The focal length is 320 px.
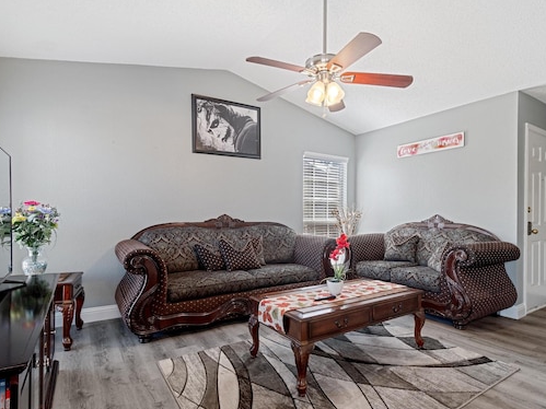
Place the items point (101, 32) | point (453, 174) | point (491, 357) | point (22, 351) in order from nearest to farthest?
point (22, 351)
point (491, 357)
point (101, 32)
point (453, 174)

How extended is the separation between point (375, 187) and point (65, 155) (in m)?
4.20

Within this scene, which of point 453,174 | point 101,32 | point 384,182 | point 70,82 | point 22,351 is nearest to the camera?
point 22,351

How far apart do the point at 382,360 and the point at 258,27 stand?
3.14 m

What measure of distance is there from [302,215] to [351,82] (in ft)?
8.96

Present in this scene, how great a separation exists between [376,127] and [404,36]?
6.95 feet

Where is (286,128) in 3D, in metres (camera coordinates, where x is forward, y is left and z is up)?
(4.75, -0.20, 1.12)

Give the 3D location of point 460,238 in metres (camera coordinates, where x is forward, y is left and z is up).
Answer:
(3.71, -2.23, -0.41)

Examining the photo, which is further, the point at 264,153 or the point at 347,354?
the point at 264,153

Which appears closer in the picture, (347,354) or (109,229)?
(347,354)

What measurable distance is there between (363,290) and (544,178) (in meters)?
3.07

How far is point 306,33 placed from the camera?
3.22 m

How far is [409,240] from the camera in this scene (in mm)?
4033

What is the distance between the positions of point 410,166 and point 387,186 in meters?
0.49

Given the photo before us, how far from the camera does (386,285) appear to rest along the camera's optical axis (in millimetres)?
2746

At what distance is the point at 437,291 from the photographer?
3207 mm

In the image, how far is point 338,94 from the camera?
231 cm

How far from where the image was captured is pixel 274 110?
183 inches

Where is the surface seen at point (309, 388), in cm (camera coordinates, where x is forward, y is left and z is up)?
(206, -24, -121)

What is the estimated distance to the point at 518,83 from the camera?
334 centimetres

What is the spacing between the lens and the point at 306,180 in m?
5.02

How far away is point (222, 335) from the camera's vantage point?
303 cm
